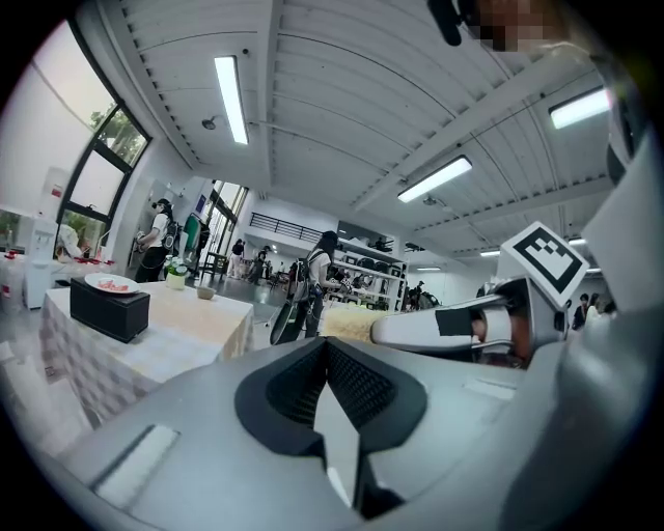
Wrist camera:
distant one of the spot at pixel (256, 132), the spot at pixel (268, 179) ... The spot at pixel (268, 179)
the spot at pixel (272, 193) vs the spot at pixel (264, 146) closest ... The spot at pixel (264, 146)
spatial distance the spot at pixel (328, 163) to the spot at pixel (341, 207) ... 3.9 feet
